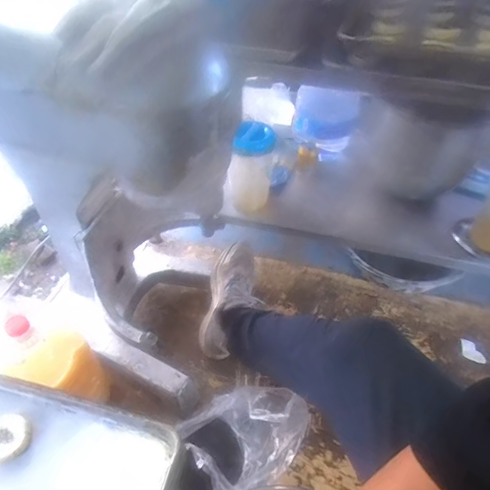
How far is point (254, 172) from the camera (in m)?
0.991
